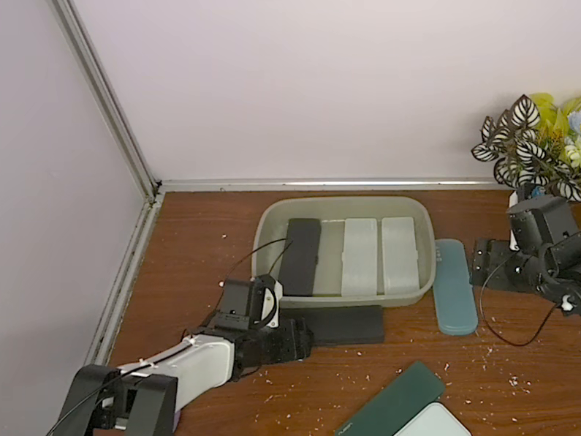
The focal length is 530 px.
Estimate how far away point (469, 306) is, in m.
1.017
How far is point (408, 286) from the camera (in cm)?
101.7
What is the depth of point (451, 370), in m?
0.944
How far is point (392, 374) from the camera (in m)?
0.938
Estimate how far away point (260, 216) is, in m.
1.098
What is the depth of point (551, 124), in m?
0.990
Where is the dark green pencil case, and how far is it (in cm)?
(405, 399), 89.8 cm
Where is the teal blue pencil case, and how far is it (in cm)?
(454, 288), 104.0 cm
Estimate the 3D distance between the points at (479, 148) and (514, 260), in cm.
37.0
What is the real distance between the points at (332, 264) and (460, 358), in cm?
31.8
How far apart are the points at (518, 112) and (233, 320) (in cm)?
62.3
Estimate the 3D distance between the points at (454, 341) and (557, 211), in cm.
46.4
